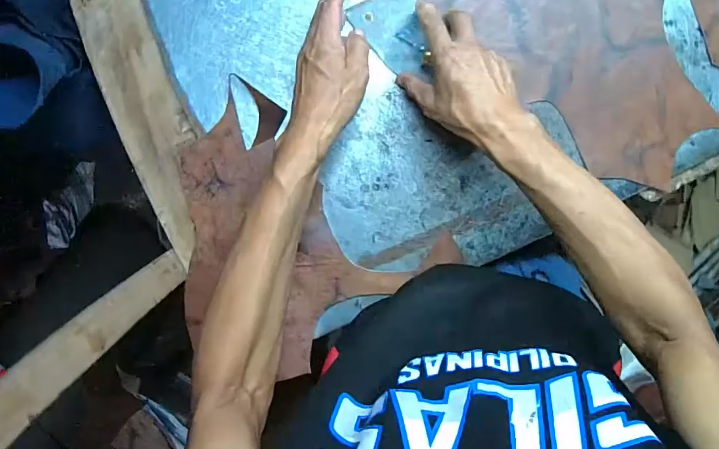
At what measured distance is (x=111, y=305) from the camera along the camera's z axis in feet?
1.18

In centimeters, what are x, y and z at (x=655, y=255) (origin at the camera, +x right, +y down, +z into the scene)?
(23.2, 2.1, 29.5)

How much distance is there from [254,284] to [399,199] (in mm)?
200

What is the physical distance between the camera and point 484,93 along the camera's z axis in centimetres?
36.3

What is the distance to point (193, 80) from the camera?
451 millimetres

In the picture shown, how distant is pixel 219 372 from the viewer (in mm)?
314

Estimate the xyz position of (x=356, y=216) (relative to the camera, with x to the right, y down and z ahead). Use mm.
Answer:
(-4, -9, 480)

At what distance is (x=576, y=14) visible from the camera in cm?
43.3

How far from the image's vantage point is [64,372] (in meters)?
0.26

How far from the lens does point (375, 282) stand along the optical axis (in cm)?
48.2

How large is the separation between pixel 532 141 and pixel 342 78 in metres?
0.17

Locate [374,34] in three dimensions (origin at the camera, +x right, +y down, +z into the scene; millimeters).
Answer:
(15, -201, 443)

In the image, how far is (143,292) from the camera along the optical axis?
0.41 meters

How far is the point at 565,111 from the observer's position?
45.2 centimetres
